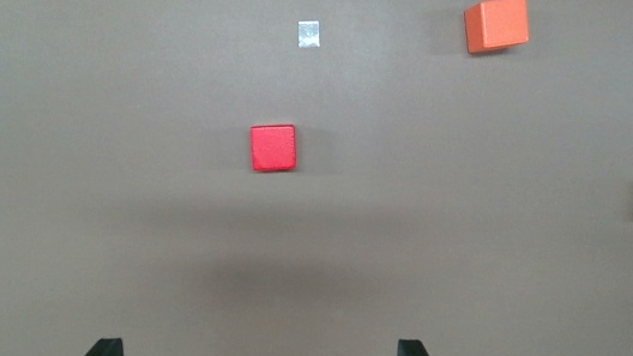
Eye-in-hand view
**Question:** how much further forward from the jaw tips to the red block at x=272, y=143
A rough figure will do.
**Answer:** 0.36 meters

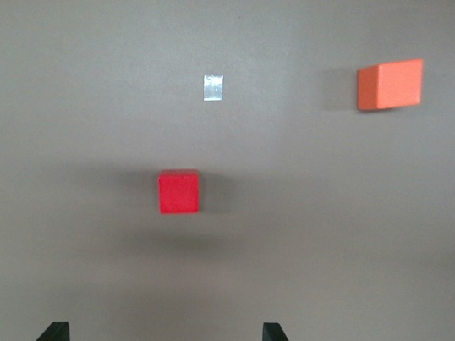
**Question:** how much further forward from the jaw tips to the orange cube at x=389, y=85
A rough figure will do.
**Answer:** 0.22 meters

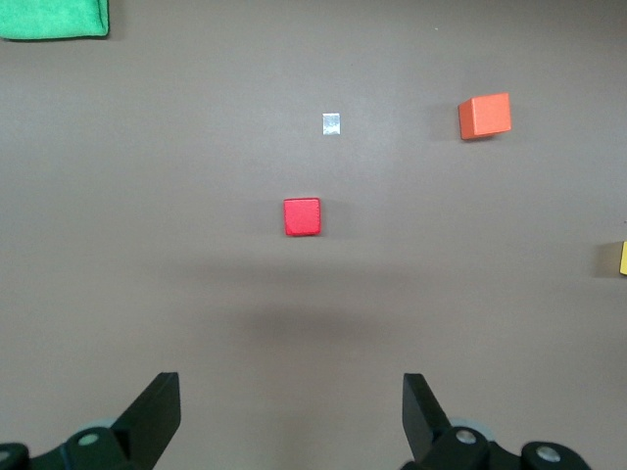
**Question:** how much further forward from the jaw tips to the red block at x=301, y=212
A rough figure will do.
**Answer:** 0.36 meters

